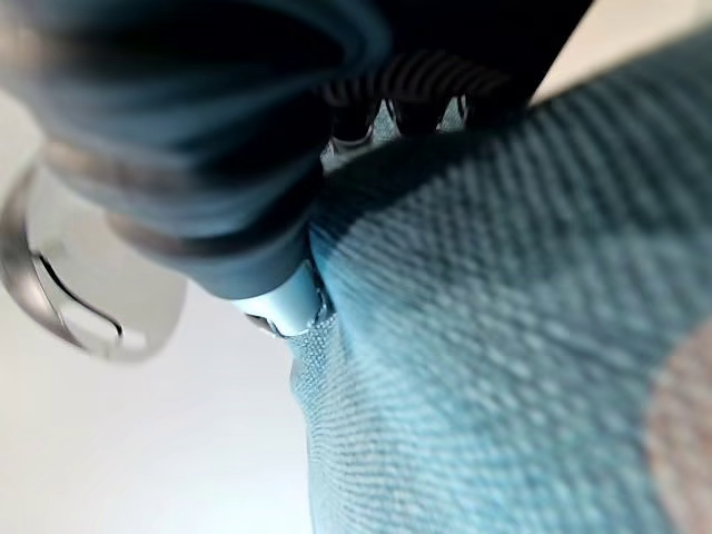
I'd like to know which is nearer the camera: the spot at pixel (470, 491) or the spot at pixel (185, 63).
the spot at pixel (185, 63)
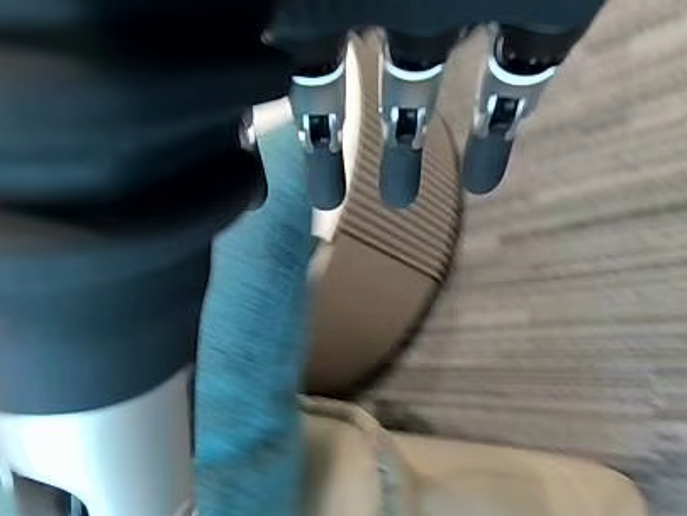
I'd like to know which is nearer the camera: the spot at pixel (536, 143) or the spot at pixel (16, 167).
the spot at pixel (16, 167)
